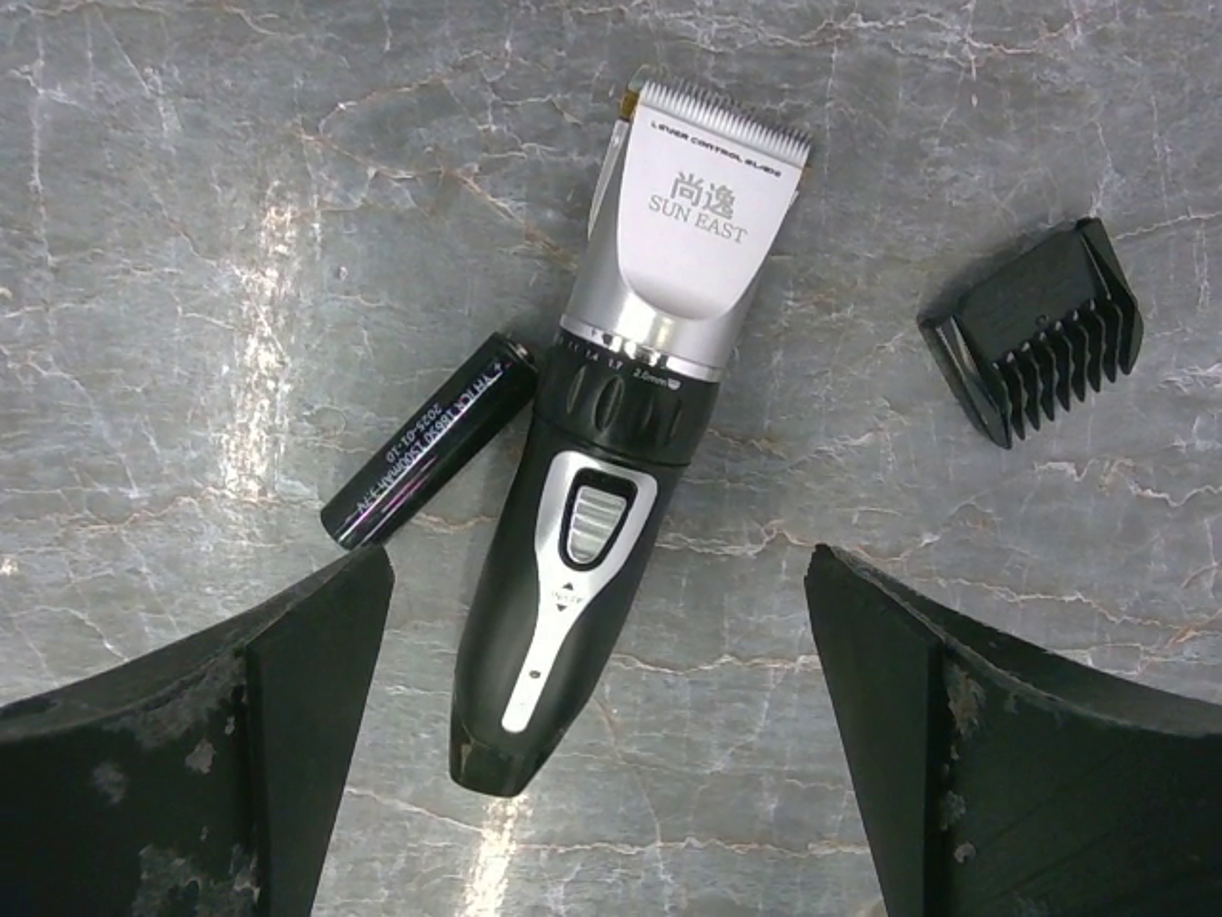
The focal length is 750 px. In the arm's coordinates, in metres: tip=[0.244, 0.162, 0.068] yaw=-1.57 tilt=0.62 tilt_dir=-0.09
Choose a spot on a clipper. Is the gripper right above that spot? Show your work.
Clipper: at (697, 182)
Where the gripper would land: (593, 535)
Offset right in the picture ≈ 0.023 m
Offset up in the picture ≈ 0.075 m
Picture right, in the arm's axes = (cos(yaw), sin(yaw)) = (cos(-1.57), sin(-1.57)) = (0.001, -1.000)
Picture up, in the arm's axes = (-sin(yaw), cos(yaw)) = (1.000, 0.001)
Move = offset right × picture right + offset up × picture up = 0.023 × (0.001, -1.000) + 0.075 × (1.000, 0.001) = (0.075, -0.023) m
Goal = tip + move = (0.244, 0.162) + (0.075, -0.023) = (0.319, 0.139) m
Length of the move = √(0.075² + (-0.023)²) = 0.078 m
Lined up (within 0.02 m)? 0.078 ≥ 0.02, so no
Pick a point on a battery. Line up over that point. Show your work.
Battery: at (485, 392)
Where the gripper would land: (593, 535)
Offset right in the picture ≈ -0.025 m
Offset up in the picture ≈ 0.029 m
Picture right, in the arm's axes = (cos(yaw), sin(yaw)) = (cos(-1.57), sin(-1.57)) = (0.001, -1.000)
Picture up, in the arm's axes = (-sin(yaw), cos(yaw)) = (1.000, 0.001)
Move = offset right × picture right + offset up × picture up = -0.025 × (0.001, -1.000) + 0.029 × (1.000, 0.001) = (0.029, 0.025) m
Goal = tip + move = (0.244, 0.162) + (0.029, 0.025) = (0.273, 0.187) m
Length of the move = √(0.029² + 0.025²) = 0.038 m
Already lined up (within 0.02 m)? 0.038 ≥ 0.02, so no
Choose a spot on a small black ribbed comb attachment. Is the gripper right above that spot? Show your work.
Small black ribbed comb attachment: at (1051, 329)
Where the gripper would land: (593, 535)
Offset right in the picture ≈ 0.121 m
Offset up in the picture ≈ 0.042 m
Picture right, in the arm's axes = (cos(yaw), sin(yaw)) = (cos(-1.57), sin(-1.57)) = (0.001, -1.000)
Picture up, in the arm's axes = (-sin(yaw), cos(yaw)) = (1.000, 0.001)
Move = offset right × picture right + offset up × picture up = 0.121 × (0.001, -1.000) + 0.042 × (1.000, 0.001) = (0.042, -0.121) m
Goal = tip + move = (0.244, 0.162) + (0.042, -0.121) = (0.286, 0.041) m
Length of the move = √(0.042² + (-0.121)²) = 0.128 m
Lined up (within 0.02 m)? 0.128 ≥ 0.02, so no
